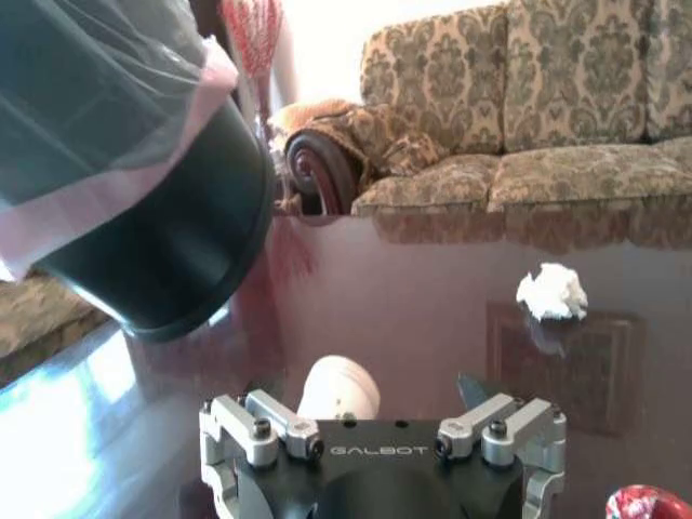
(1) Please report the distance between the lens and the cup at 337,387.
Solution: 330 mm
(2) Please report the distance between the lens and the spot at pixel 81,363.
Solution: 641 mm
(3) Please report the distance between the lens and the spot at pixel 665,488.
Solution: 305 mm
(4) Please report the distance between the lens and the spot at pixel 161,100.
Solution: 272 mm
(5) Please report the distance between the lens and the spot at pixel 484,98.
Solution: 1758 mm
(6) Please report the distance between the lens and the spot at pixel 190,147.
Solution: 292 mm
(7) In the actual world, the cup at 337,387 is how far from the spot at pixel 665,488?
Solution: 292 mm
